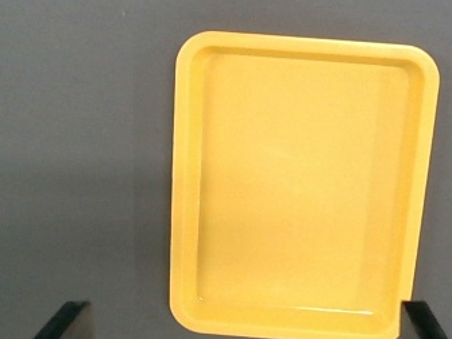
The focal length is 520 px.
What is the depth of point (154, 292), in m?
0.610
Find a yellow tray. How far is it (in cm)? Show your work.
Pixel: (304, 134)
Edge pixels: (287, 338), (310, 39)
Span in pixels = sqrt((310 - 287)^2 + (338 - 39)^2) = 300 px
Physical span: about 33.1 cm
Depth = focal length * physical span / span in pixels = 520 * 33.1 / 300 = 57.4 cm
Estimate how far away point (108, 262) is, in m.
0.605
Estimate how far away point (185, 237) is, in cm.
57.4
